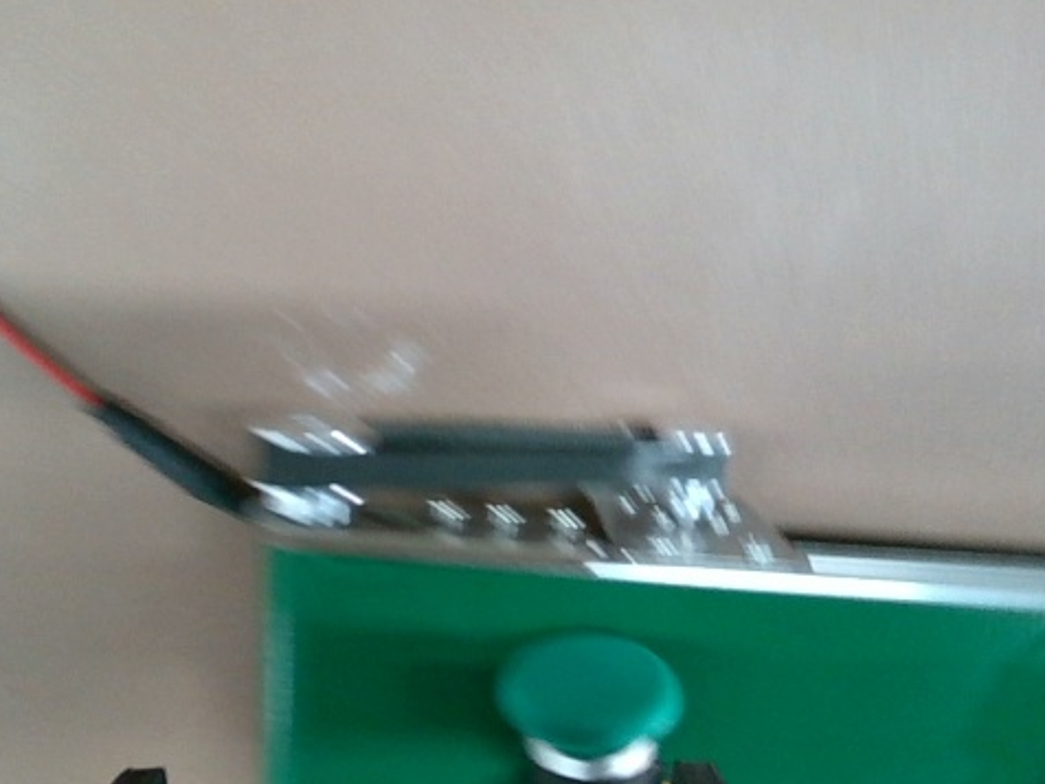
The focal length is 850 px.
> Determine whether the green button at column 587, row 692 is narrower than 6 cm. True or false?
true
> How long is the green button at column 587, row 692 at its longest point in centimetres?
Roughly 4.6 cm.
